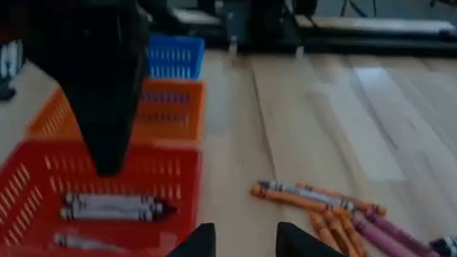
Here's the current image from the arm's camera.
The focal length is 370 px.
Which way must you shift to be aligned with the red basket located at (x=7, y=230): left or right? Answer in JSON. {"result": "left"}
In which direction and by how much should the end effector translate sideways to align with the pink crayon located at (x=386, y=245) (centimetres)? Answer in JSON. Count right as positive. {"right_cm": 13.5}
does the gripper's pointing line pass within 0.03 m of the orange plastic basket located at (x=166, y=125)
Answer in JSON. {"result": false}
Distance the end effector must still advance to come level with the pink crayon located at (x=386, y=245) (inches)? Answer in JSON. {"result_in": 6.5}
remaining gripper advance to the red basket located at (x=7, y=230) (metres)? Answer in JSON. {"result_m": 0.144}
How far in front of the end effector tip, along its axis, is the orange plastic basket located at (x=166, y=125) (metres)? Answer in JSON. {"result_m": 0.309}
